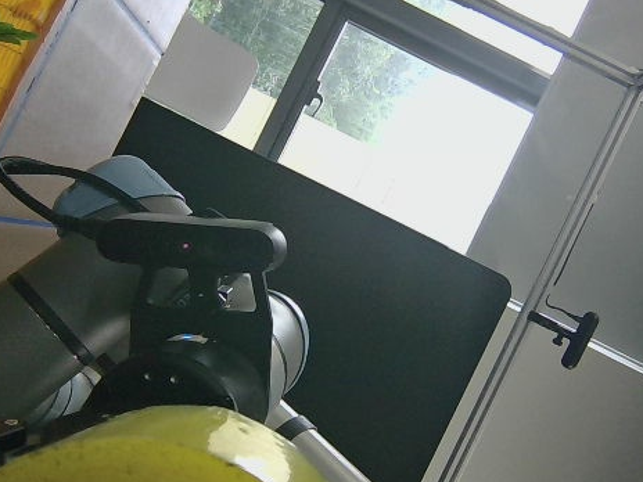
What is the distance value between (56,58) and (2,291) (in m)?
0.685

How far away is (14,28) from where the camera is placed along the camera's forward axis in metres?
0.729

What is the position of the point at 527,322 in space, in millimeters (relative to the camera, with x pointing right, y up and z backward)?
(410, -162, -1274)

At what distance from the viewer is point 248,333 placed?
1.075 feet

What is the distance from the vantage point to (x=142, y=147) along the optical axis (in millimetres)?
2294

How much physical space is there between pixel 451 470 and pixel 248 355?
1.057 meters

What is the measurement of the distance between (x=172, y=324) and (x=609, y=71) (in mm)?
1237

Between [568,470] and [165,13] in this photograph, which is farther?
[568,470]

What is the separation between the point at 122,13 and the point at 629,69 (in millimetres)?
982

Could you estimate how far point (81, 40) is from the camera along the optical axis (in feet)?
3.297

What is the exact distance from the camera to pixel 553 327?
127.1 centimetres

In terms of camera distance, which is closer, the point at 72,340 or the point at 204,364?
the point at 204,364

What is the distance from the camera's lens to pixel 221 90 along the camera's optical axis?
8.240ft

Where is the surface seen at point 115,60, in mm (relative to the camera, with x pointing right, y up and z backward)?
(-362, 319, -1150)

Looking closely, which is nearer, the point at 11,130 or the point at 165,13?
the point at 11,130

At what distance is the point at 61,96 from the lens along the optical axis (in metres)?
1.029

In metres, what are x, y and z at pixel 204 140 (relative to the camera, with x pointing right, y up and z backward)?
(-0.414, 0.356, -2.302)

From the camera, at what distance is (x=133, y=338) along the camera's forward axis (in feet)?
1.109

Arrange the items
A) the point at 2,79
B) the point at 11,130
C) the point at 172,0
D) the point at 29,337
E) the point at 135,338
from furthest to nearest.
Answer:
the point at 172,0 > the point at 11,130 > the point at 2,79 > the point at 29,337 > the point at 135,338

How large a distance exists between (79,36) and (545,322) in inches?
38.65

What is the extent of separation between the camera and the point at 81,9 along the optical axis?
37.90 inches

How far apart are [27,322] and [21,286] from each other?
23 millimetres

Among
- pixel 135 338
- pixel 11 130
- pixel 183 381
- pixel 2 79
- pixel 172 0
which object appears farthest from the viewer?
pixel 172 0
